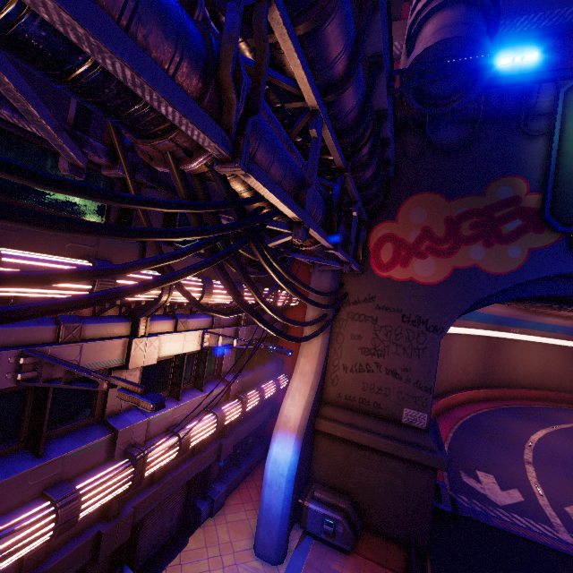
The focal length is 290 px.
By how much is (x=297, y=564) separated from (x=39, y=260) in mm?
12286

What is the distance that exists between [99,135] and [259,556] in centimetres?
1355

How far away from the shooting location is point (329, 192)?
42.9 ft

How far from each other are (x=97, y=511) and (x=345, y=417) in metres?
9.32

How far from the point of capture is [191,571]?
9.27 meters

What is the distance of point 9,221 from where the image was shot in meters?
1.80

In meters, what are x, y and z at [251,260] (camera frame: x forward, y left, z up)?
(12.95, 1.60, 1.15)

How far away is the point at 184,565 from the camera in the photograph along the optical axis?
944cm

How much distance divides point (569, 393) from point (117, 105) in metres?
56.9

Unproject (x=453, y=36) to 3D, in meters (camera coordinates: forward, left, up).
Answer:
(8.48, -4.94, 7.40)

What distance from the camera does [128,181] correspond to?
13.2ft

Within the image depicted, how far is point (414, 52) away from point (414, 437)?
46.3 feet

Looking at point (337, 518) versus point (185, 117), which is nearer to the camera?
point (185, 117)

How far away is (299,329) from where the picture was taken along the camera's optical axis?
16406 mm

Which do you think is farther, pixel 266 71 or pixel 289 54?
pixel 289 54

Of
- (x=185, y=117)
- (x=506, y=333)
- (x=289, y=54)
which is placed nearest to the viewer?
(x=185, y=117)

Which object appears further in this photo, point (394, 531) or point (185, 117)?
point (394, 531)

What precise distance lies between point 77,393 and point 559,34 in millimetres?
22848

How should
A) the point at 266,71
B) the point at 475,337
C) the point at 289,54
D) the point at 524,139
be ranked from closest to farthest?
1. the point at 266,71
2. the point at 289,54
3. the point at 524,139
4. the point at 475,337

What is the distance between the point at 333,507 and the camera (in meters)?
11.3

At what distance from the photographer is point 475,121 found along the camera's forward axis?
12.0m

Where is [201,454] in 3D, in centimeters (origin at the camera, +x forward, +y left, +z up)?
(1060, 313, -621)

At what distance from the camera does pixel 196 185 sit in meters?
4.21
